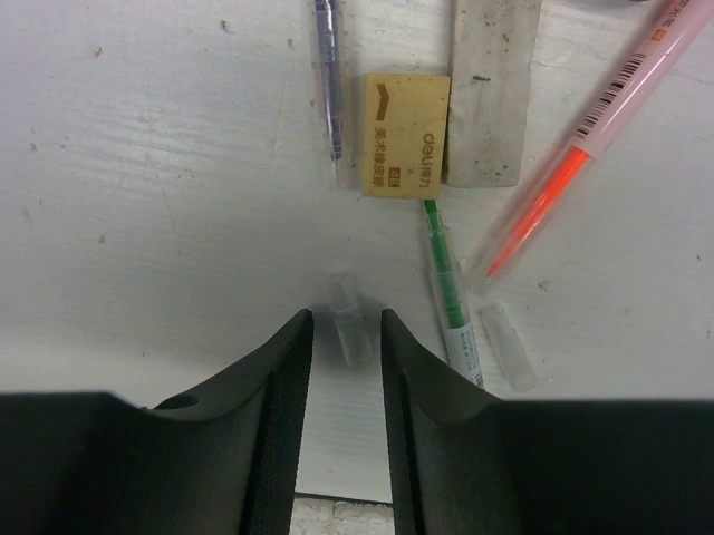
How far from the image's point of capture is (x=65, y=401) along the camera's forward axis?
0.116ft

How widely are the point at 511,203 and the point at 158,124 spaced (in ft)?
0.35

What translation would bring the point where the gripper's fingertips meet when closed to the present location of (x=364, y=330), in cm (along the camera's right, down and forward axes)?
(0.8, -0.3, 0.5)

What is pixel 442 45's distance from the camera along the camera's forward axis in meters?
0.12

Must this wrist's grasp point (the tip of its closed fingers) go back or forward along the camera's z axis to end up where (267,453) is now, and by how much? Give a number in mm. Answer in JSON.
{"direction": "back", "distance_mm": 70}

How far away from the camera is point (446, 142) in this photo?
12.0 cm

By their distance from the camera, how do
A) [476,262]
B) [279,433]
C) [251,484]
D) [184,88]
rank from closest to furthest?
[251,484]
[279,433]
[184,88]
[476,262]

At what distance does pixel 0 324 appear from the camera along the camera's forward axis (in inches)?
6.01

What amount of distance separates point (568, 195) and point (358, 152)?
0.07 metres

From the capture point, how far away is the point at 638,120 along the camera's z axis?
0.407ft

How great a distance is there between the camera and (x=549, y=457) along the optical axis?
0.105ft

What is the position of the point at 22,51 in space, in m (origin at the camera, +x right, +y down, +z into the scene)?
(-0.093, -0.060, 0.118)

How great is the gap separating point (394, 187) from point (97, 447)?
0.324 feet

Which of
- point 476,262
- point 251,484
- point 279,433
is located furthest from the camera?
point 476,262

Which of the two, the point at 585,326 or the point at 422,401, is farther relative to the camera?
the point at 585,326

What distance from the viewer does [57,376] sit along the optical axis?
0.16 m

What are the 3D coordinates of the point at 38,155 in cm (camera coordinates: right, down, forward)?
(-9.8, -3.5, 12.9)

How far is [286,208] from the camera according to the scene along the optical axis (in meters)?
0.14

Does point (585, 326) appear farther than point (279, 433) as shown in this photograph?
Yes

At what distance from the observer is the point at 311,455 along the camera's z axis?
0.580ft

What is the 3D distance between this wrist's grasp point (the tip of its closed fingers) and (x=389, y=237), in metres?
0.04

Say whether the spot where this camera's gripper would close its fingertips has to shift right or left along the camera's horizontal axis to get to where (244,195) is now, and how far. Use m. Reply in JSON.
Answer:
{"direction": "left", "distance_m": 0.028}

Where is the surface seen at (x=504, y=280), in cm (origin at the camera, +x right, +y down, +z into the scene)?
(4.7, 0.3, 14.5)

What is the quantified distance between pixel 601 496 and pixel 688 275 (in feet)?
0.48

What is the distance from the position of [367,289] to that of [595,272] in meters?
0.08

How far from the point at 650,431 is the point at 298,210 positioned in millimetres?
115

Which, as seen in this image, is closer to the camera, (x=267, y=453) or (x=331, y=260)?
(x=267, y=453)
